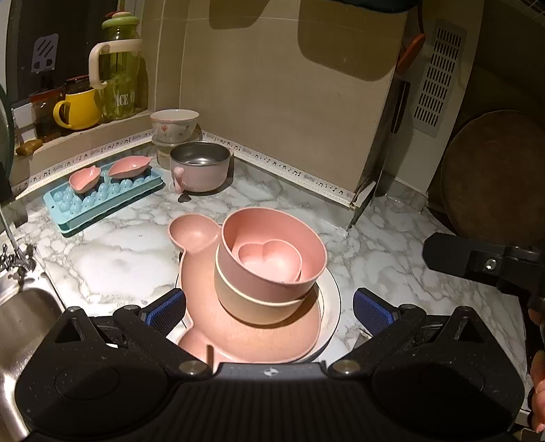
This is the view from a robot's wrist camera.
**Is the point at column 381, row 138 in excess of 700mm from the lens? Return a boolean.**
False

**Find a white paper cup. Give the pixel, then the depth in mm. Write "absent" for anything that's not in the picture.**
absent

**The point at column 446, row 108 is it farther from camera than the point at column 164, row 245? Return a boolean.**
True

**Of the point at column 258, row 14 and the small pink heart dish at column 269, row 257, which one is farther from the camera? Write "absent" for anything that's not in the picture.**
The point at column 258, row 14.

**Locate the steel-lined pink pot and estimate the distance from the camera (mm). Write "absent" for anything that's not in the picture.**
column 200, row 167, 449mm

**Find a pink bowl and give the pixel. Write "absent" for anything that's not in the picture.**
column 308, row 250

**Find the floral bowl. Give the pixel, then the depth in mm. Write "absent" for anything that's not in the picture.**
column 174, row 125, 486mm

